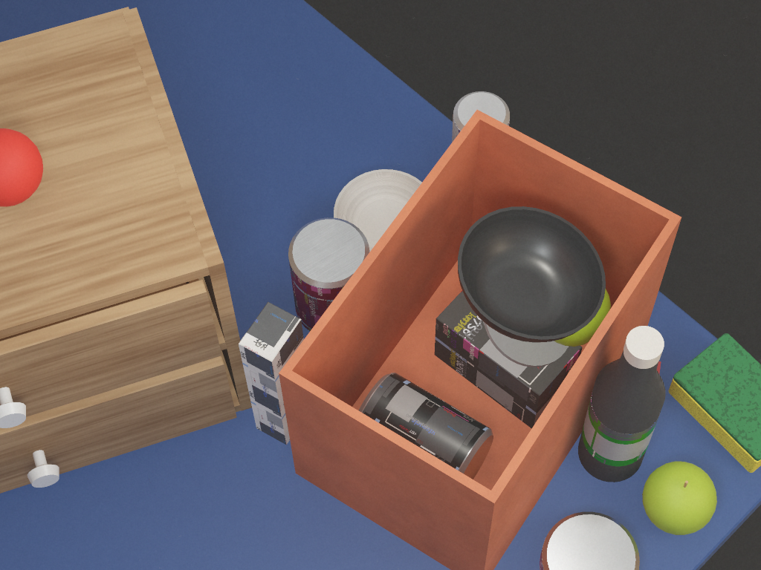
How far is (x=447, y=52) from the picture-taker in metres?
2.49

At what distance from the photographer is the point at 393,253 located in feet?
4.32

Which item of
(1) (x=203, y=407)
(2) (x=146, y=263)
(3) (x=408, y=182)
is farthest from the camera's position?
(3) (x=408, y=182)

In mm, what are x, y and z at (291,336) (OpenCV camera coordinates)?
(-74, 43, 1296)

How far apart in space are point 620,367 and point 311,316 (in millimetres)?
326

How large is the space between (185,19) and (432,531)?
0.66 metres

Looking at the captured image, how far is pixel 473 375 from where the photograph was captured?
144.5cm

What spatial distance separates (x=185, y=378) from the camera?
52.51 inches

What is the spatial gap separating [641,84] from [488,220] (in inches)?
47.47

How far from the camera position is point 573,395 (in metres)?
1.26

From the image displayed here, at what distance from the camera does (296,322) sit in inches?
50.98

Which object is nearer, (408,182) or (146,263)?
(146,263)

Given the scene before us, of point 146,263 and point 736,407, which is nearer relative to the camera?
point 146,263

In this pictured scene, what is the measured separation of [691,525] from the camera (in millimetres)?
1355

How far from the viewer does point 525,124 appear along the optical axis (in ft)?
7.95

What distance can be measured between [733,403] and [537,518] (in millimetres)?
207

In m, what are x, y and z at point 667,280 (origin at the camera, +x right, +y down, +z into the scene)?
(0.423, -0.006, 2.290)
